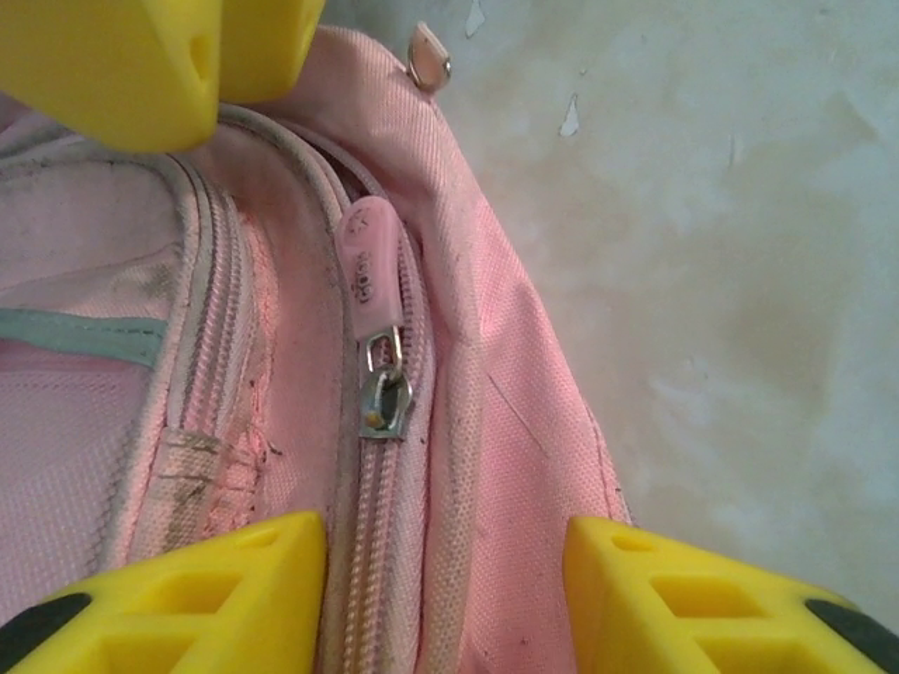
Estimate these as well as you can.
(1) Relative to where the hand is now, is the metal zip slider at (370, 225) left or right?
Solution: Left
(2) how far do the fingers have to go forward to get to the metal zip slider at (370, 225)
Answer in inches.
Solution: Approximately 1.3 inches
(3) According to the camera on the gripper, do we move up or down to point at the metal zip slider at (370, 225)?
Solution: Up
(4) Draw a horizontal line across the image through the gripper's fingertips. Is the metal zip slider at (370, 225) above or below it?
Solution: Above
